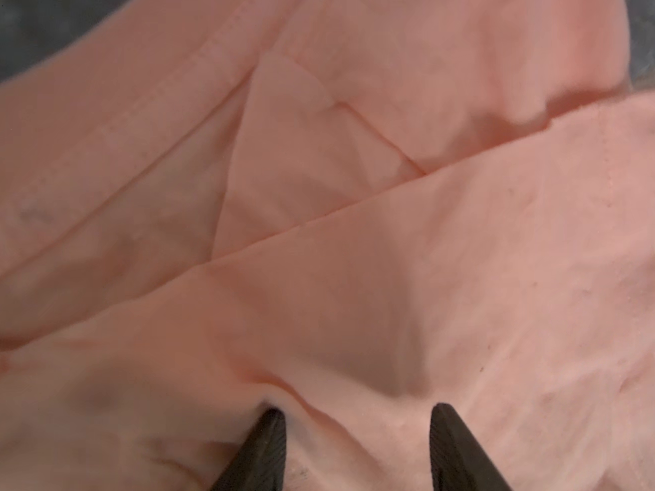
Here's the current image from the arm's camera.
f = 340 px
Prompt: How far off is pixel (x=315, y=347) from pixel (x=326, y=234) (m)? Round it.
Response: 0.03

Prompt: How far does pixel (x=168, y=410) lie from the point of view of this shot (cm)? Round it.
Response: 8

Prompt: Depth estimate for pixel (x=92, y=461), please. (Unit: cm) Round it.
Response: 9

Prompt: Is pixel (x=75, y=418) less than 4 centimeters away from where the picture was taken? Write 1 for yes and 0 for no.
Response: 0

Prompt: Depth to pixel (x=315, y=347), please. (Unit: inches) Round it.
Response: 4

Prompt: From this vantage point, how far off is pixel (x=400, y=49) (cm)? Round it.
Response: 9

